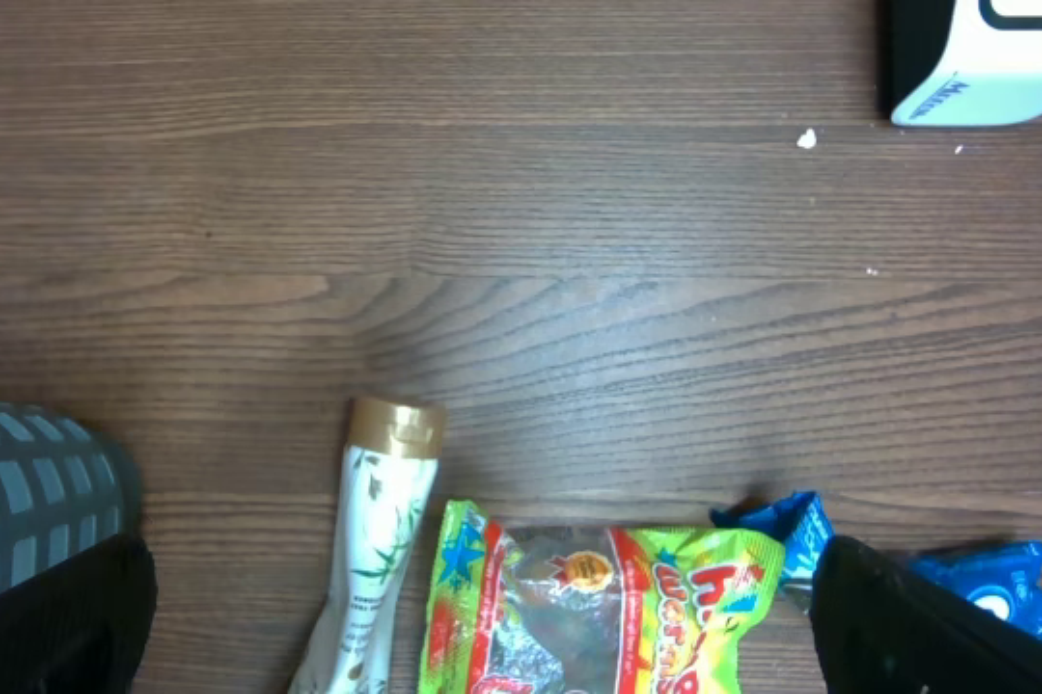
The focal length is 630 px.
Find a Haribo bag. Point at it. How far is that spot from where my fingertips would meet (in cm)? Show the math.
Where the fingertips would meet: pixel (470, 571), depth ≈ 9.5 cm
Haribo bag: pixel (591, 610), depth ≈ 30.6 cm
Ahead = object depth - fingertip depth = 30.6 - 9.5 = 21.1 cm
Right of the fingertips ≈ 5.7 cm
Down from the fingertips ≈ 9.4 cm
Straight-line distance = √(ahead² + right² + down²) = √(21.1² + 5.7² + 9.4²) = 23.8 cm
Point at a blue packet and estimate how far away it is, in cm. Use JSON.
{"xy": [988, 577], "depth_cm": 31.9}
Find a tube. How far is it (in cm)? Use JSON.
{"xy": [392, 444], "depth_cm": 30.1}
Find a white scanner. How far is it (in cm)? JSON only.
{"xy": [988, 60], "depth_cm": 30.9}
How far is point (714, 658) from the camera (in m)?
0.32
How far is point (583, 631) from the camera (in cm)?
30.8
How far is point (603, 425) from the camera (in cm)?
35.3
